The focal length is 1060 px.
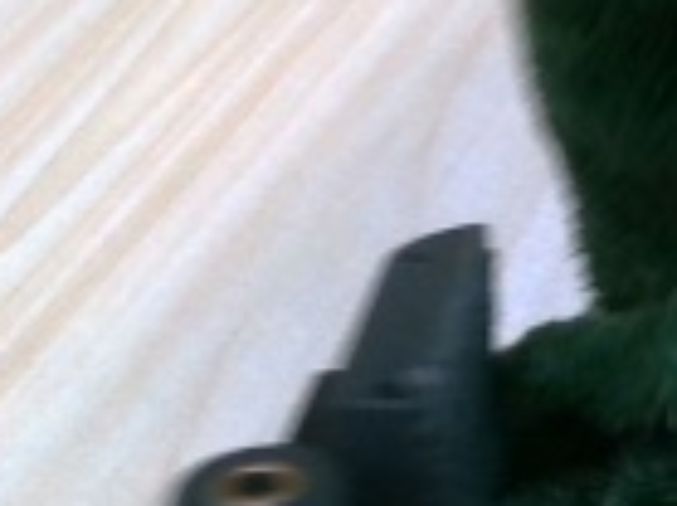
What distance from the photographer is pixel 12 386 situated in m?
0.182

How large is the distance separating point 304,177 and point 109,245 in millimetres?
35

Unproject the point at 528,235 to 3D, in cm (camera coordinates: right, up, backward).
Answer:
(3.2, 0.3, -17.8)

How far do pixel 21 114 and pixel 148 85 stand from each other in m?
0.023

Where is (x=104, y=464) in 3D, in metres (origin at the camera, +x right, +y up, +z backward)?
(-0.034, -0.032, -0.172)

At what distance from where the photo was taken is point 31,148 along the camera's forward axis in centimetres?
20.9

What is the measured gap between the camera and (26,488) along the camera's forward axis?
0.564 feet

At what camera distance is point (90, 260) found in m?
0.193

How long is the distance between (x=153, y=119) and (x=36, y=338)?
1.84 inches

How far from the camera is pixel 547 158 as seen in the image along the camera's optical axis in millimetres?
186

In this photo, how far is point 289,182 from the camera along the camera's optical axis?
0.635 feet

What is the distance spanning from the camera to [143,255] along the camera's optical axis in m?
0.191

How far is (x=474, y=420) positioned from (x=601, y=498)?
0.052 feet

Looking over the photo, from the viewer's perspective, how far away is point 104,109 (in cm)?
21.1

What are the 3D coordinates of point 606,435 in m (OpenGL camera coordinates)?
(0.024, -0.016, -0.091)

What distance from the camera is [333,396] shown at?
78mm

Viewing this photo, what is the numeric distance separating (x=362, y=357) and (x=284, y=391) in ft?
0.301
